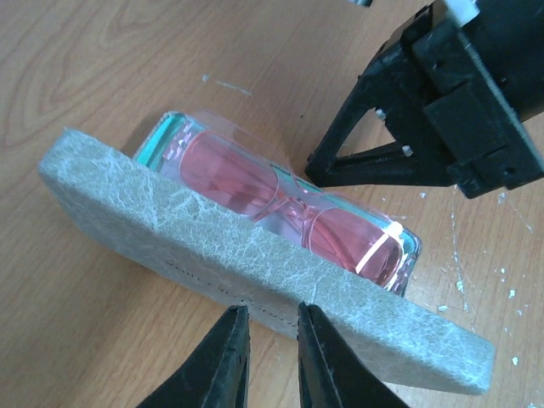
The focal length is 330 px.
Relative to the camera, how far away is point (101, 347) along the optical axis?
0.508 feet

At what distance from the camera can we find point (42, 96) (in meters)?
0.185

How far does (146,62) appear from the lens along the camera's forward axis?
0.208 meters

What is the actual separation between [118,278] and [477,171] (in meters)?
0.167

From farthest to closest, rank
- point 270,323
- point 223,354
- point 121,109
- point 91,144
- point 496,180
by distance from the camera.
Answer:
point 121,109, point 270,323, point 496,180, point 91,144, point 223,354

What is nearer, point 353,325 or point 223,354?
point 223,354

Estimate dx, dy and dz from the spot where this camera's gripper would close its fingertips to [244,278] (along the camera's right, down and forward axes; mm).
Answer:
(-9, -13, 4)

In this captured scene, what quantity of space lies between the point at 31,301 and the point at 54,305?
0.010 meters

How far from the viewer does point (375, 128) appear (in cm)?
23.5

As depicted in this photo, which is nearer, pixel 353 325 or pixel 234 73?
pixel 353 325

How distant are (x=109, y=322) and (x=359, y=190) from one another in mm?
160

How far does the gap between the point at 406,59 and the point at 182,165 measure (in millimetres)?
112

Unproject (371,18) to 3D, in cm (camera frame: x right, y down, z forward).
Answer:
(8.3, -15.2, 26.9)

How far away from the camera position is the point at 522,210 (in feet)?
0.796

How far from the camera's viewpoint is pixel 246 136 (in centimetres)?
20.8

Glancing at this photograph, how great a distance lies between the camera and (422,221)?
0.718 ft

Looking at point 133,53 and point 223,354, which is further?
point 133,53

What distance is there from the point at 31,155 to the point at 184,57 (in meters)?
0.108

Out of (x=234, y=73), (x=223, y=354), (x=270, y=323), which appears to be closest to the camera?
(x=223, y=354)

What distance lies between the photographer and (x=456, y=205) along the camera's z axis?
230 millimetres

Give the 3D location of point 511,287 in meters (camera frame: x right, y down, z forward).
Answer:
(0.161, 0.055, 0.219)

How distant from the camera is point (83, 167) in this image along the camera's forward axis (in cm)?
9.5

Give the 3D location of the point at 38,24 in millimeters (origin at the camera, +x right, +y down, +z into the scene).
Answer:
(-139, -109, 198)

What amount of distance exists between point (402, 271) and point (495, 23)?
0.117m

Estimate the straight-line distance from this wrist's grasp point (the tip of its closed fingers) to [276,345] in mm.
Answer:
87

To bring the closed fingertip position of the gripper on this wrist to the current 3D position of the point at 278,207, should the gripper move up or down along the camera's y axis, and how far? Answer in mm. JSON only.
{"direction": "up", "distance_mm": 33}

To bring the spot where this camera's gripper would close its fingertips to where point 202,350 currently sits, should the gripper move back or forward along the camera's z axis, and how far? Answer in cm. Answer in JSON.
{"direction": "back", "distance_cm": 2.8}
